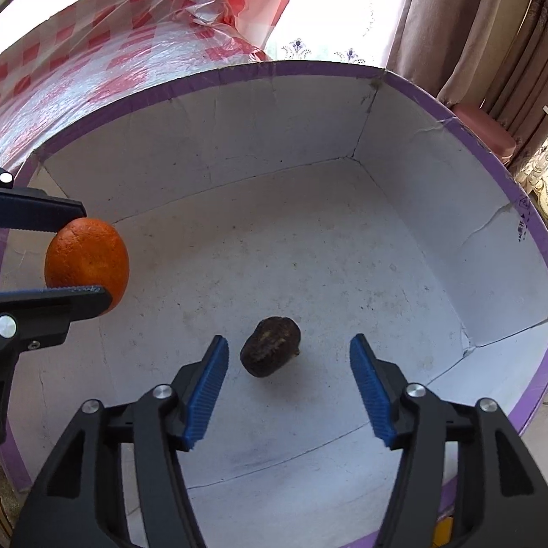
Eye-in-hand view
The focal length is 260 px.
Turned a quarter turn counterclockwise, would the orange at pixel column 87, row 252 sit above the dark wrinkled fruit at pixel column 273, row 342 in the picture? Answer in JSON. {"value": "no"}
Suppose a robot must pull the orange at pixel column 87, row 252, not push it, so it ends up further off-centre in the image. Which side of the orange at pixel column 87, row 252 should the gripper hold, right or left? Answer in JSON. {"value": "left"}
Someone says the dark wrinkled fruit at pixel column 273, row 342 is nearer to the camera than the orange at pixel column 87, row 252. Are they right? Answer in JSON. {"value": "no"}
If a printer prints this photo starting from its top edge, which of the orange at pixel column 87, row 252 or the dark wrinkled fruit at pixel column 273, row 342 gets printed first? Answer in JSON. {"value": "the orange"}
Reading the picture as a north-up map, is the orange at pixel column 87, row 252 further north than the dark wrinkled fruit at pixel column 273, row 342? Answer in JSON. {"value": "yes"}
